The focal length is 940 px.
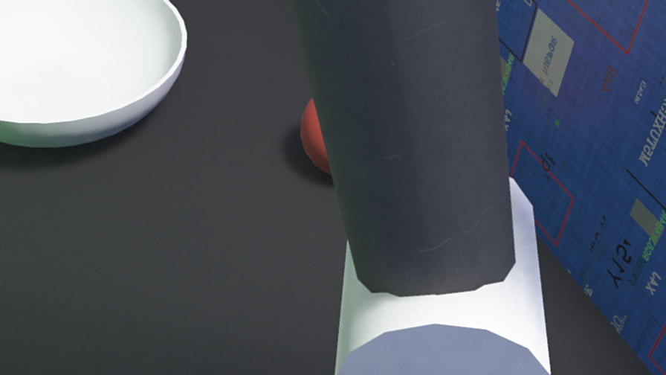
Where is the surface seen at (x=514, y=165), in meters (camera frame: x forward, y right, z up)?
(0.636, 0.123, 0.015)

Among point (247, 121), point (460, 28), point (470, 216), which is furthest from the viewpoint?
point (247, 121)

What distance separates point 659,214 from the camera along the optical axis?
1.697 feet

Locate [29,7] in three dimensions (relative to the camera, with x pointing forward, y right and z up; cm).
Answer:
(71.6, -23.1, 13.6)

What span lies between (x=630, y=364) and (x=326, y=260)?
194 mm

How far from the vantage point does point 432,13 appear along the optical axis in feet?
0.808

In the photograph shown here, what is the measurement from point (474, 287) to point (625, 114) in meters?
0.245

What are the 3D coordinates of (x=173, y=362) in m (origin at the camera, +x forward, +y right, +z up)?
(0.532, -0.090, -0.099)

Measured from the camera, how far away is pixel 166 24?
2.287 ft

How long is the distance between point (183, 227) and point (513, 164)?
0.735 feet

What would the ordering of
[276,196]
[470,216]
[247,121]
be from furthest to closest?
[247,121] → [276,196] → [470,216]

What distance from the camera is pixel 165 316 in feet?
1.819

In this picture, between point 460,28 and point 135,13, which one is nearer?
point 460,28

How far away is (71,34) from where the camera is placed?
72.4 centimetres

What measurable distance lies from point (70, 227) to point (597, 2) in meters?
0.347

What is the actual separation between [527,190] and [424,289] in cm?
32.9

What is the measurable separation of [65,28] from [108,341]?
290mm

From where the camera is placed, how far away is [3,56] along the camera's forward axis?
702 millimetres

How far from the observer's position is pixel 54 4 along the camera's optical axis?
72.2 cm

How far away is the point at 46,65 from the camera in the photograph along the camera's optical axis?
708mm

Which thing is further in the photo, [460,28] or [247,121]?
[247,121]

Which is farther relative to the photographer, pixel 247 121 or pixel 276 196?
pixel 247 121

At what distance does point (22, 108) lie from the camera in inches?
26.42
